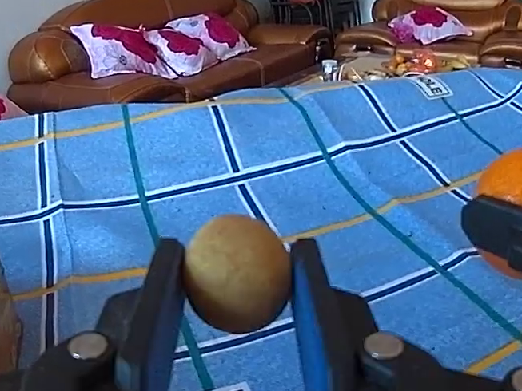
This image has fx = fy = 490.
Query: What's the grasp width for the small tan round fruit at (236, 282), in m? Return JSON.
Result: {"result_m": 0.024}
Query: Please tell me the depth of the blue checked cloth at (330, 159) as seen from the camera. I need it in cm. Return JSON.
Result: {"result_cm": 40.4}
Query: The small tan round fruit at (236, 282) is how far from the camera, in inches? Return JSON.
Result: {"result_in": 4.1}
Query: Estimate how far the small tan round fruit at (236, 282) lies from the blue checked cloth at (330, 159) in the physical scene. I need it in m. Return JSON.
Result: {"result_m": 0.311}
